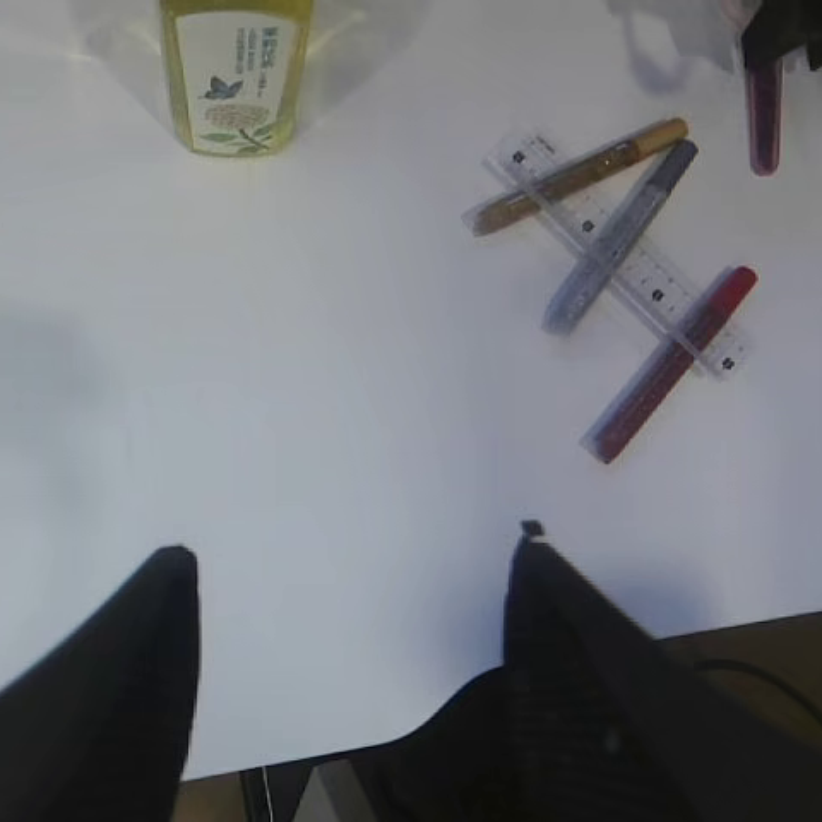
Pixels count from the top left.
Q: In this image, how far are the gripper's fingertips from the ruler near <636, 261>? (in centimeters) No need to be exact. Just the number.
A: 38
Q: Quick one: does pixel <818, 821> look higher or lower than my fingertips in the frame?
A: lower
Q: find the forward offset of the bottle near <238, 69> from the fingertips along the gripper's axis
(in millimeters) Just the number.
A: 259
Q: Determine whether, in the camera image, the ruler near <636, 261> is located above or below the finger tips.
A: above
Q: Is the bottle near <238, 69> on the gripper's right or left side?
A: left
